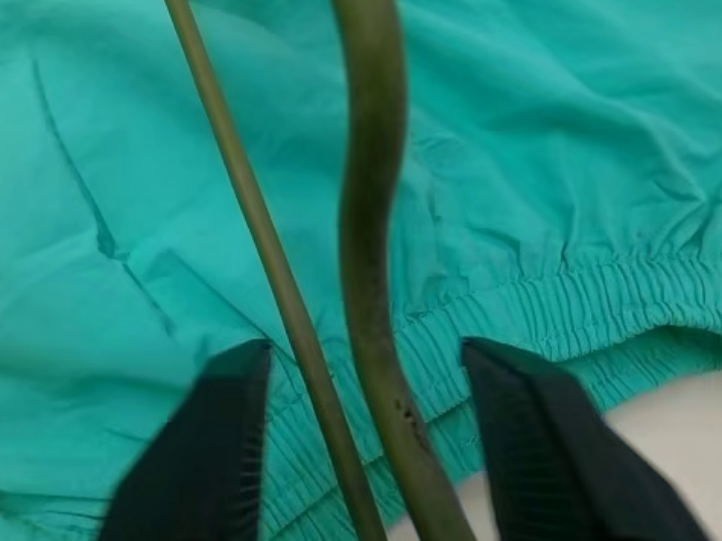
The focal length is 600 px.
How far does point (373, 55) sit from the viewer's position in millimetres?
66

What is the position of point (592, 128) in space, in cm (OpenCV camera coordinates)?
(7.0, -4.3, 19.3)

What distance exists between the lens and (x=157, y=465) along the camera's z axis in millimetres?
65

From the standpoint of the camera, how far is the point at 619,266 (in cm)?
17.8

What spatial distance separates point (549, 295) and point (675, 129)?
69 millimetres

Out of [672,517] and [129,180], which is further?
[129,180]

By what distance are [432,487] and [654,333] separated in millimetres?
121

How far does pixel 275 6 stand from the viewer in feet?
0.638

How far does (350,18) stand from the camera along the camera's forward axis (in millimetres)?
66

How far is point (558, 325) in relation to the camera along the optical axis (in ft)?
0.558

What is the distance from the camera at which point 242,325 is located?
154mm

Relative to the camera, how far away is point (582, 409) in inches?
2.87

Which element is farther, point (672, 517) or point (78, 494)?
point (78, 494)

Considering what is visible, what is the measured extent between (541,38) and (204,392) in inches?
7.03

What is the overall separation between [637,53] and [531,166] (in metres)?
0.058

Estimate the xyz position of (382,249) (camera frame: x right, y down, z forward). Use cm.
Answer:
(0.3, -0.3, 8.1)

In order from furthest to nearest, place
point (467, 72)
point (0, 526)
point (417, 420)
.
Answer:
point (467, 72)
point (0, 526)
point (417, 420)

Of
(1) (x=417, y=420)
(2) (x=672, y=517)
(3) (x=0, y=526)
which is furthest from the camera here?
(3) (x=0, y=526)

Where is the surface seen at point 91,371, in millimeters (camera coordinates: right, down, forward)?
(-67, 25, 142)

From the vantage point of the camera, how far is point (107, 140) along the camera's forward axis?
0.172 meters

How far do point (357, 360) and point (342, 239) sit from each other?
18 millimetres

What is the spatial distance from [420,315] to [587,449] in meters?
0.094

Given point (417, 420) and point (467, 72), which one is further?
point (467, 72)
